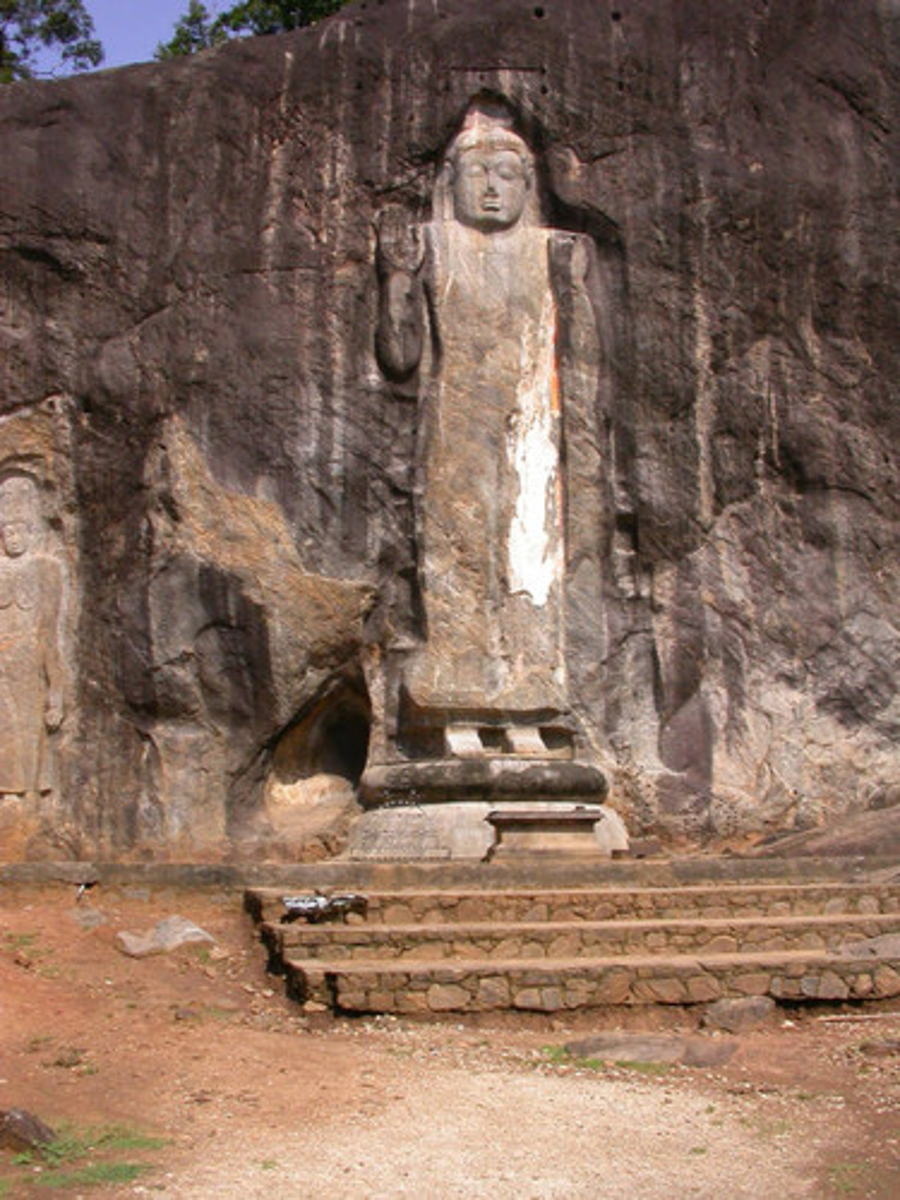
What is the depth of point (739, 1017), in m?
7.520
